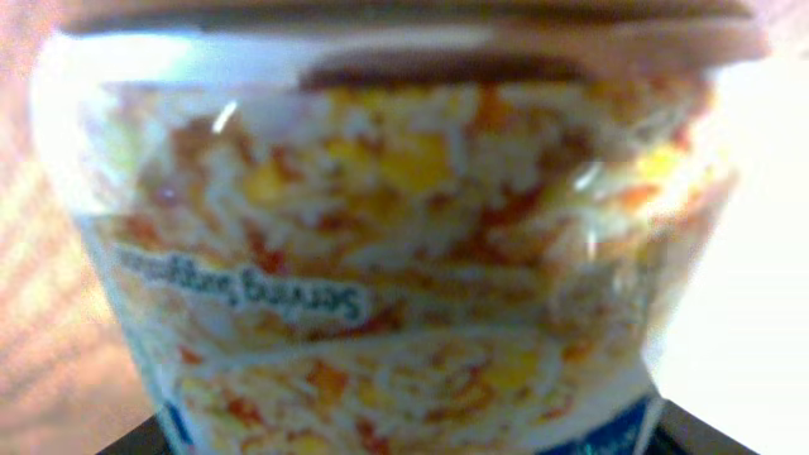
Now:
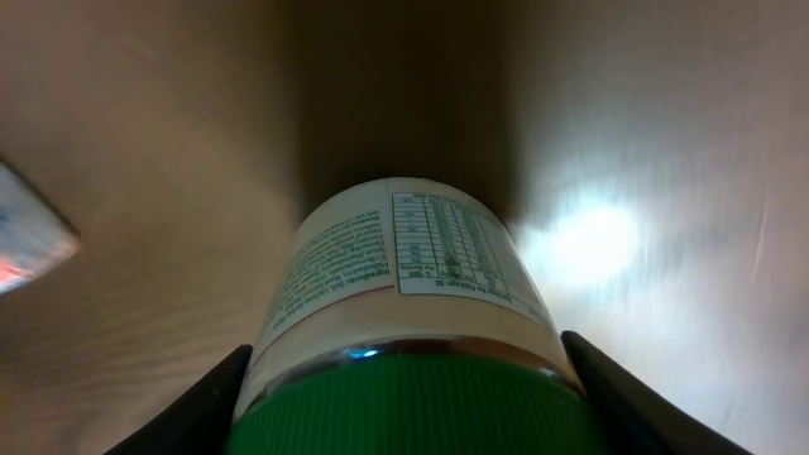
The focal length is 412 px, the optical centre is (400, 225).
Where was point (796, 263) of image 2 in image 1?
out of view
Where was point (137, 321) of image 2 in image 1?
out of view
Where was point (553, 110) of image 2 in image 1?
out of view
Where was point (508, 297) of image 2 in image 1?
moved
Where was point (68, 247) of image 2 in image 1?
out of view
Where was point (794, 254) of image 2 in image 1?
out of view
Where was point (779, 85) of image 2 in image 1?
out of view
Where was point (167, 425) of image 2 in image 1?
on the gripper
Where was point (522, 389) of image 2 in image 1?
on the gripper
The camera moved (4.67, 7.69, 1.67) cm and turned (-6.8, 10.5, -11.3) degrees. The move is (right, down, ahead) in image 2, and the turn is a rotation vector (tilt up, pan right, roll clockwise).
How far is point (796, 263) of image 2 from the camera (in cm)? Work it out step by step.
Match in image 1: out of view, so can't triangulate
Depth ≈ 11.0 cm
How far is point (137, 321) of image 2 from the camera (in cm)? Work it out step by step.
Match in image 1: out of view, so can't triangulate
Depth ≈ 17.3 cm
